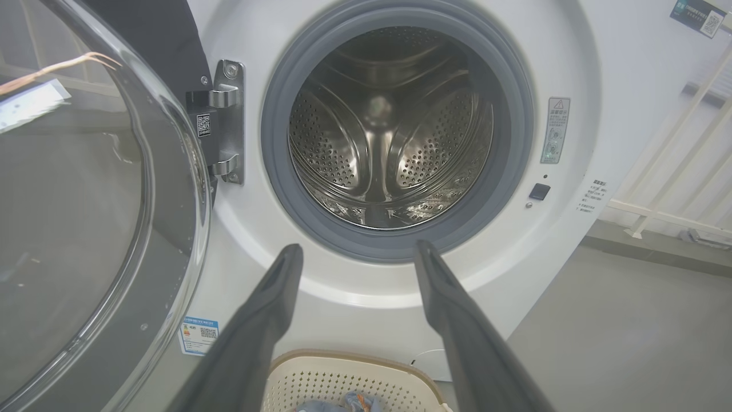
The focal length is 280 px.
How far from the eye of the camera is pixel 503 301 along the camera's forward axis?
0.458 meters

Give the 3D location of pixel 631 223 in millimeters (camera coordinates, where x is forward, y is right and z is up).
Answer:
(1264, 1234, -110)

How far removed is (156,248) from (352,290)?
0.939 feet

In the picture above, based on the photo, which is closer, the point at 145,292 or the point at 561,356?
the point at 145,292

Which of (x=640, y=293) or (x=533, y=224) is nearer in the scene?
(x=533, y=224)

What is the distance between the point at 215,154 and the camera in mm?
287

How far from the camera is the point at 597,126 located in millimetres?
316

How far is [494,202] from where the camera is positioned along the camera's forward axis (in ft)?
1.249

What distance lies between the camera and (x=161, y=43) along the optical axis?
19.1 cm

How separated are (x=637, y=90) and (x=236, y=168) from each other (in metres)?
0.451

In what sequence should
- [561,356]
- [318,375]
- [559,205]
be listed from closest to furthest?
[559,205], [318,375], [561,356]

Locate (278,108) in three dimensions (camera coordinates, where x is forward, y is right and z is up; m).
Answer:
(0.299, -0.088, 0.095)

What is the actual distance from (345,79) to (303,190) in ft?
0.980

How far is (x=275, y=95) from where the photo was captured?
295 millimetres

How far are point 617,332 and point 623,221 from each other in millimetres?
716

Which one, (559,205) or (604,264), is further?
(604,264)

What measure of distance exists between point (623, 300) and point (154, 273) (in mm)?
1312

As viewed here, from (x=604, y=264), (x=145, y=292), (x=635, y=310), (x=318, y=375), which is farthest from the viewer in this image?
(x=604, y=264)

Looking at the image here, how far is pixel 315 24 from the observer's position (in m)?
0.271

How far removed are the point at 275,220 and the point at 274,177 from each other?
0.221ft

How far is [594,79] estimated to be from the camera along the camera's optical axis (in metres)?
0.292

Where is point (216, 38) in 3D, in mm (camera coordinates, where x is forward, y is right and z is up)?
(264, -137, 152)

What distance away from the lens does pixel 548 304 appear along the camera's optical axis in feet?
2.831
